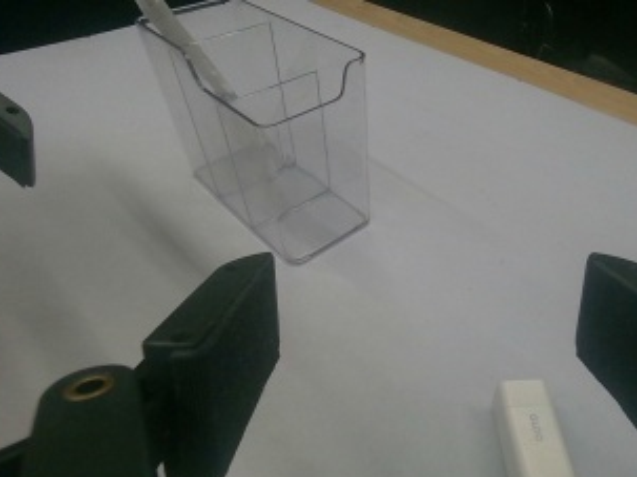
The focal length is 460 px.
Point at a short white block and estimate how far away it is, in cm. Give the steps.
Position in the image: (539, 446)
Endpoints: (503, 453), (562, 436)
Span in pixels = sqrt((562 - 503)^2 + (453 - 436)^2) = 61 px
True span ≈ 2.2 cm
Distance from the camera = focal length * true span / span in pixels = 460 * 2.2 / 61 = 16.6 cm
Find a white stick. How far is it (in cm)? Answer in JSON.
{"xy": [181, 40], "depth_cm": 23.2}
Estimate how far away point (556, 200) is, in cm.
29.7
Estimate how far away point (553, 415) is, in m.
0.171
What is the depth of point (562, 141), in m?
0.347
